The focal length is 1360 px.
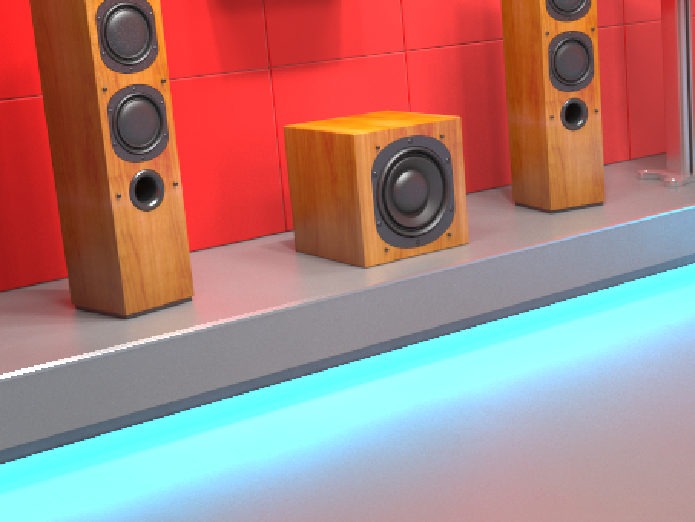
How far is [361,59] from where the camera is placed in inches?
168

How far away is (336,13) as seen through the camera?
420cm

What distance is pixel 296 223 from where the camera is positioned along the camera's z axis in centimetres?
389

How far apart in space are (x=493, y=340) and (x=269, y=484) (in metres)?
1.07

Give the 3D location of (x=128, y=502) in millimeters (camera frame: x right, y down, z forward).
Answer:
(-446, 496, 2861)

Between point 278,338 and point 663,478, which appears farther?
point 278,338

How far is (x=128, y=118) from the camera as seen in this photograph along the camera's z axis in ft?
10.7

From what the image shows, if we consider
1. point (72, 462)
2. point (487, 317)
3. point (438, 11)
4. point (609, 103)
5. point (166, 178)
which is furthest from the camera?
point (609, 103)

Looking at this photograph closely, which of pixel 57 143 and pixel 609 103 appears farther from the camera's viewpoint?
pixel 609 103

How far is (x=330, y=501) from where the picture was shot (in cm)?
275

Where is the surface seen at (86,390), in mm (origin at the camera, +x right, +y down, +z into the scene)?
(-562, 282, 3045)

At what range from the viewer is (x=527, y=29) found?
4081 millimetres

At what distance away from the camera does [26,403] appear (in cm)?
297

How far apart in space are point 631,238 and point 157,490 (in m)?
1.69

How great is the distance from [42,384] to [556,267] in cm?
149

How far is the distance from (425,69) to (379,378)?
1.31 meters

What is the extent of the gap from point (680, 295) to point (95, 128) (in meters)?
1.81

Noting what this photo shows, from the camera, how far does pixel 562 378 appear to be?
3.37m

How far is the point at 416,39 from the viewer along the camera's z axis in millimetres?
4386

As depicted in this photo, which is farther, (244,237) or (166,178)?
(244,237)

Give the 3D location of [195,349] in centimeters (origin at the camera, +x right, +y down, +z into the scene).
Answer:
(-34, 20, 318)

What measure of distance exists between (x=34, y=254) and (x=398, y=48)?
1326 millimetres

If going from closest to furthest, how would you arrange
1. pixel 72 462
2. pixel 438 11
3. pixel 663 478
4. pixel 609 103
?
pixel 663 478 → pixel 72 462 → pixel 438 11 → pixel 609 103
